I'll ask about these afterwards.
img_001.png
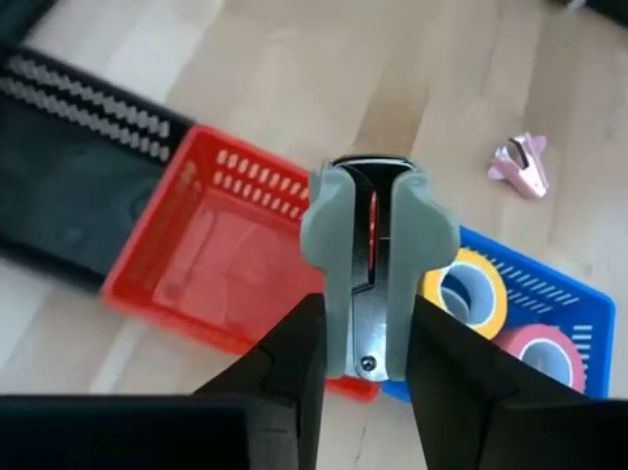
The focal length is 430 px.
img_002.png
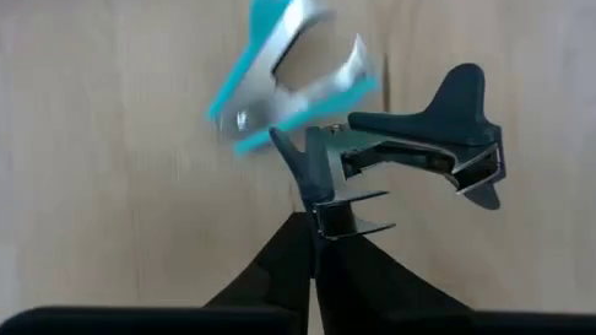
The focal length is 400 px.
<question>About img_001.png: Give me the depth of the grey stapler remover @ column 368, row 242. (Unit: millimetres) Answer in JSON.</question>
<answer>{"value_mm": 99}</answer>
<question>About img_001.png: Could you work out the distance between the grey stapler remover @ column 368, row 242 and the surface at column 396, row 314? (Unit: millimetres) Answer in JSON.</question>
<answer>{"value_mm": 18}</answer>
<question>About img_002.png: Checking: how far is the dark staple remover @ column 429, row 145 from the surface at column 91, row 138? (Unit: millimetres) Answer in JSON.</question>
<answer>{"value_mm": 121}</answer>
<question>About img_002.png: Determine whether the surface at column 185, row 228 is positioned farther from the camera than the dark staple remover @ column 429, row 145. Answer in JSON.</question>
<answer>{"value": true}</answer>
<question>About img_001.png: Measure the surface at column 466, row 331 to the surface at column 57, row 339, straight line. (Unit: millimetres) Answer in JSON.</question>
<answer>{"value_mm": 248}</answer>
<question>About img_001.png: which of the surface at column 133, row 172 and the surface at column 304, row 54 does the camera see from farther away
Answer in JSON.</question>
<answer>{"value": "surface at column 304, row 54"}</answer>
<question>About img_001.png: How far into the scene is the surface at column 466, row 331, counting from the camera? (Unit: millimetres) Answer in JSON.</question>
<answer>{"value_mm": 81}</answer>
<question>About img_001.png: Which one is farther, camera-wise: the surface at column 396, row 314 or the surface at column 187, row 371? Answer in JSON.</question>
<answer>{"value": "surface at column 187, row 371"}</answer>
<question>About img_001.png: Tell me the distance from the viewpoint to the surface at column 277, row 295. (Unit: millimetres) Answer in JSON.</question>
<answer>{"value_mm": 287}</answer>
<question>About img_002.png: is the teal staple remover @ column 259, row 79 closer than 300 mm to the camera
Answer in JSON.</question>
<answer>{"value": true}</answer>
